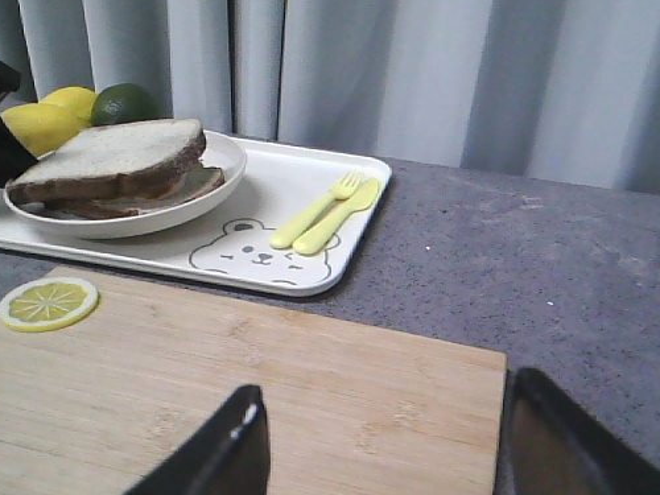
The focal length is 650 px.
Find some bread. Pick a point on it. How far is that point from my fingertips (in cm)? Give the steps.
Where the fingertips would meet: pixel (398, 425), depth ≈ 11.7 cm
Bread: pixel (140, 160), depth ≈ 54.6 cm
Forward = object depth - fingertip depth = 54.6 - 11.7 = 42.9 cm
Right of the fingertips ≈ -20.4 cm
Down from the fingertips ≈ -10.5 cm
Distance = sqrt(forward^2 + right^2 + down^2) = sqrt(42.9^2 + (-20.4)^2 + (-10.5)^2) = 48.6 cm
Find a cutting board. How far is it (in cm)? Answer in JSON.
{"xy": [383, 417], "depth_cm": 36.3}
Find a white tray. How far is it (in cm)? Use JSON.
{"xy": [219, 248], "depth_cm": 53.9}
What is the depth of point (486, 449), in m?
0.348
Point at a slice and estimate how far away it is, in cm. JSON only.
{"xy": [46, 302], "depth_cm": 42.9}
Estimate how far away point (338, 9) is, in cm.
70.3
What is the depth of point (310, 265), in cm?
52.3
